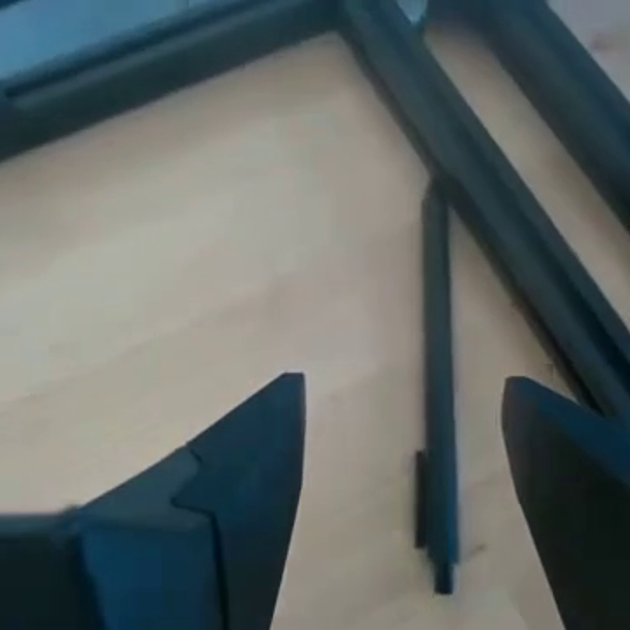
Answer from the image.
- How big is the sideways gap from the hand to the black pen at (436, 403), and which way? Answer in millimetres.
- 17 mm right
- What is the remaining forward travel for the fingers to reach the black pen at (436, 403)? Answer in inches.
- approx. 2.9 in
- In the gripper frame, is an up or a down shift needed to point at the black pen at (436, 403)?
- down
